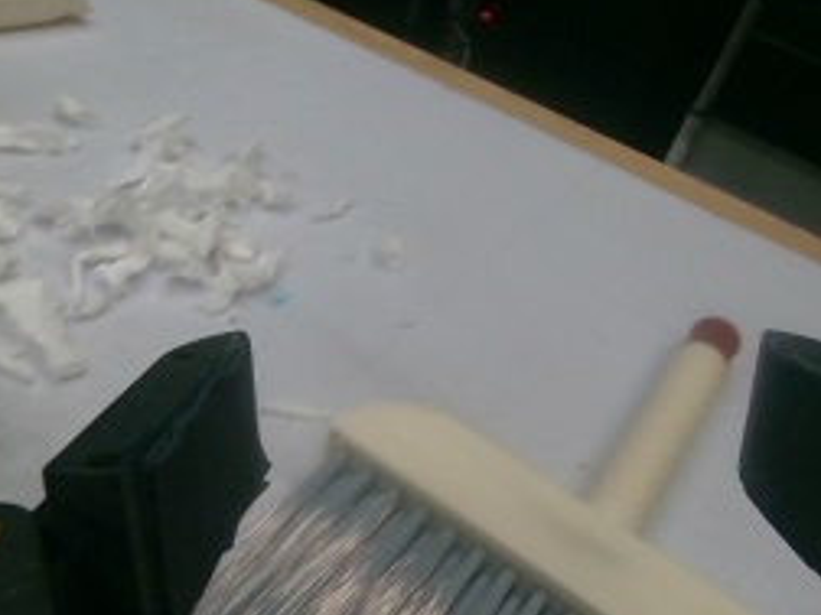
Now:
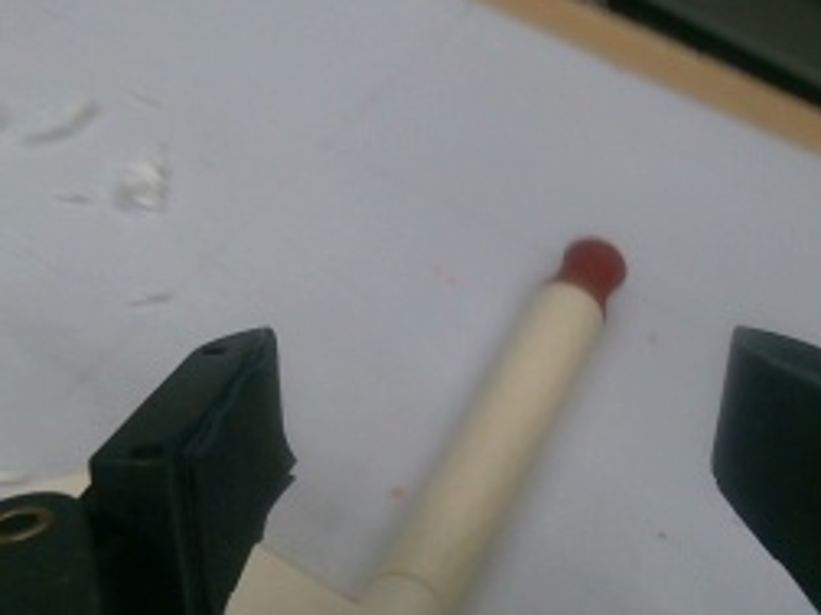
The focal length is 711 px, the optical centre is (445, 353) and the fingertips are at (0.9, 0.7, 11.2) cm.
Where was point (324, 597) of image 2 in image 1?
[559, 490]
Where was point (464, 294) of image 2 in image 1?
[620, 345]
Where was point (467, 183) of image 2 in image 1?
[613, 276]
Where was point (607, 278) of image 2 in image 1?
[729, 344]
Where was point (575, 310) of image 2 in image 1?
[707, 360]
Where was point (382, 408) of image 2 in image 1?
[568, 411]
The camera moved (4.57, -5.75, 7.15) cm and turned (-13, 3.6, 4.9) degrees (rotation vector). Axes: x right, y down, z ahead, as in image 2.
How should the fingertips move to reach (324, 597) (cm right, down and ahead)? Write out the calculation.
In image 1: (559, 490)
Lens distortion: small
Corrected for the turn = (559, 490) rotated by (13, -3.6, -4.9) degrees = (516, 319)
Parallax in y = 319 − 597 = -278 px
Pixels from centre = 319 − 353 = -34 px
Depth = (focal length × move down − pixels from centre × move ahead) / parallax = (711 × (-5.75) − (-34) × 7.15) / (-278) = (-4088.25 − (-243.1)) / (-278) = -3845.15 / (-278) = 13.8 cm
Right of the camera = (x − centre x) × depth / focal length = (324 − 445) × 13.8 / 711 = -2.3 cm
Down from the camera = (y − centre y) × depth / focal length = (597 − 353) × 13.8 / 711 = 4.7 cm
From the fingertips = (right, down, depth) − fingertips = (-2.3, 4.7, 13.8) − (0.9, 0.7, 11.2) = (-3.2, 4.0, 2.6) cm
If I closed now, would that point be between the fingertips? no
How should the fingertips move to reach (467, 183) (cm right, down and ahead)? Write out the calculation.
In image 1: (613, 276)
Lens distortion: small
Corrected for the turn = (613, 276) rotated by (13, -3.6, -4.9) degrees = (560, 95)
Parallax in x = 560 − 467 = 93 px
Pixels from centre = 560 − 445 = 115 px
Depth = (focal length × move right − pixels from centre × move ahead) / parallax = (711 × 4.57 − 115 × 7.15) / 93 = (3249.27 − 822.25) / 93 = 2427.02 / 93 = 26.1 cm
Right of the camera = (x − centre x) × depth / focal length = (467 − 445) × 26.1 / 711 = 0.8 cm
Down from the camera = (y − centre y) × depth / focal length = (183 − 353) × 26.1 / 711 = -6.2 cm
From the fingertips = (right, down, depth) − fingertips = (0.8, -6.2, 26.1) − (0.9, 0.7, 11.2) = (-0.1, -6.9, 14.9) cm
If I closed now, would that point be between the fingertips? no
